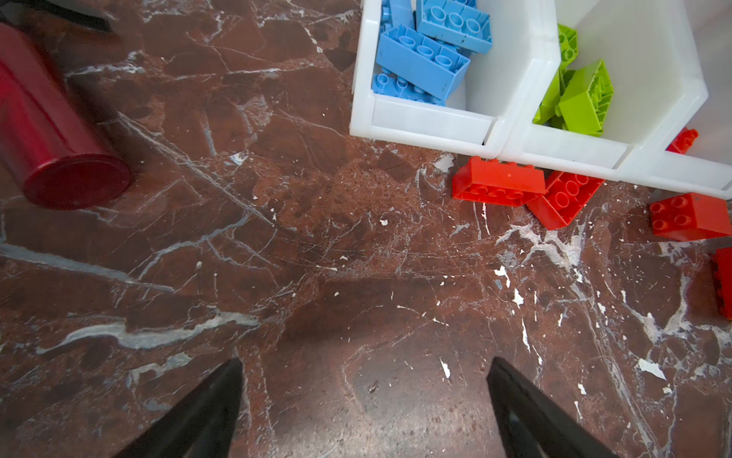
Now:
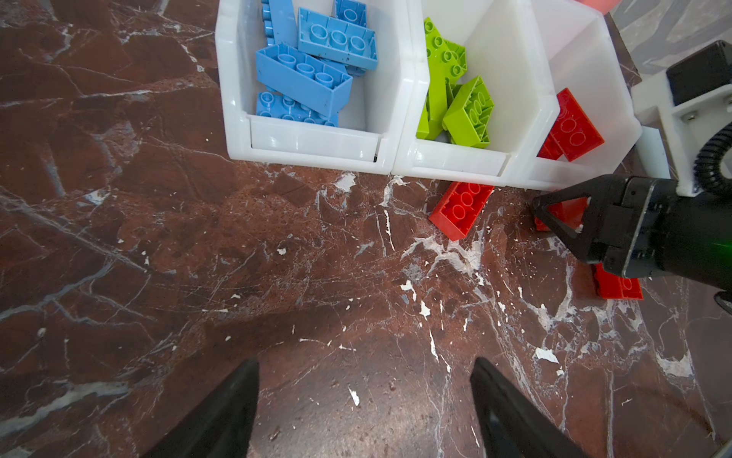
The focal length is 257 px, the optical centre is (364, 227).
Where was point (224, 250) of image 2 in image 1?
[335, 215]
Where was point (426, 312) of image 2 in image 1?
[519, 300]
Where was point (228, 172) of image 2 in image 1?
[340, 145]
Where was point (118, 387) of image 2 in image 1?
[251, 320]
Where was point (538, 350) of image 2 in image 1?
[641, 362]
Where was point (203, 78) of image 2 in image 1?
[321, 59]
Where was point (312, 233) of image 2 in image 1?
[412, 209]
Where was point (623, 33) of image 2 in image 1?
out of view
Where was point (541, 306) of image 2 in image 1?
[648, 315]
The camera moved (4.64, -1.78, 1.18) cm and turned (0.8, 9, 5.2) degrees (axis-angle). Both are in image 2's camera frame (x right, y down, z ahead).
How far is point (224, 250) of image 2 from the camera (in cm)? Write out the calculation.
Match in image 1: (335, 215)
Lens distortion: small
Without the rotation = (335, 215) rotated by (-0.8, -9, -5.2) degrees = (292, 223)
Shift in x = 292 - 224 = 68 px
Pixels from centre = 292 - 364 = -72 px
Depth = (focal length * move right - pixels from centre * move ahead) / shift = (257 * 4.64 - (-72) * 1.18) / 68 = (1192.48 - (-84.96)) / 68 = 1277.44 / 68 = 18.8 cm
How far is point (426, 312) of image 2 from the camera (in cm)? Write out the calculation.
Match in image 1: (519, 300)
Lens distortion: small
Without the rotation = (519, 300) rotated by (-0.8, -9, -5.2) degrees = (474, 286)
Shift in x = 474 - 426 = 48 px
Pixels from centre = 474 - 364 = 110 px
Depth = (focal length * move right - pixels from centre * move ahead) / shift = (257 * 4.64 - 110 * 1.18) / 48 = (1192.48 - 129.8) / 48 = 1062.68 / 48 = 22.1 cm
